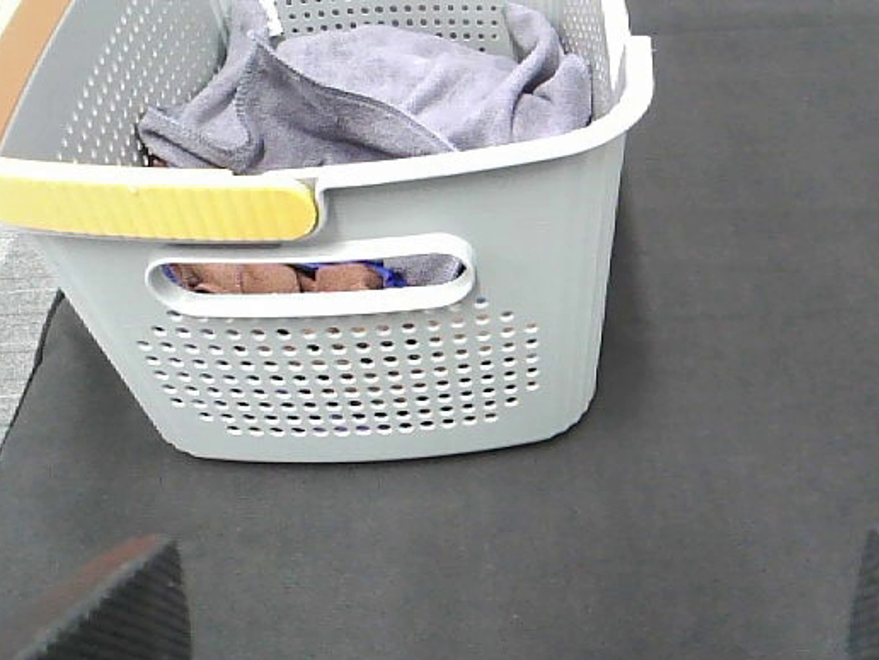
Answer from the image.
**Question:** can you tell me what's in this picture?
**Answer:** a light grey plastic basket with a yellow handle sits on a dark surface with grey and brown cloths inside, and the gripper's tips show at the bottom edges.

**Question:** Along the viewing direction, how far away is the perforated basket at (x=370, y=367)? (in inches)
**Answer:** Around 14.2 in.

**Question:** Is the perforated basket at (x=370, y=367) on the left or right of the gripper as seen in the photo?
**Answer:** Left.

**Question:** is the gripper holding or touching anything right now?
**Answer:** no, nothing

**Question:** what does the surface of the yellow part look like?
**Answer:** it's lined with a row of raised ridges.

